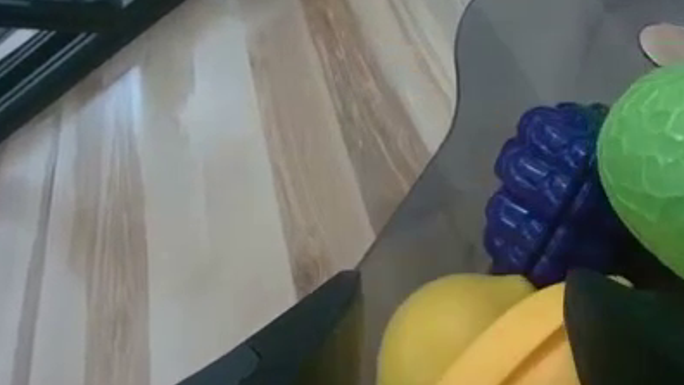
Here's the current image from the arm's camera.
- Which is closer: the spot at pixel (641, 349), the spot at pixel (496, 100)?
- the spot at pixel (641, 349)
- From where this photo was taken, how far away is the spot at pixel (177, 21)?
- ~437 mm
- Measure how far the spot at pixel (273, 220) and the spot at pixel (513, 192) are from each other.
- ~145 mm
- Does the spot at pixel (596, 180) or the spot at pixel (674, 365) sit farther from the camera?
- the spot at pixel (596, 180)
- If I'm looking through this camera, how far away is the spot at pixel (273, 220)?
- ~279 mm
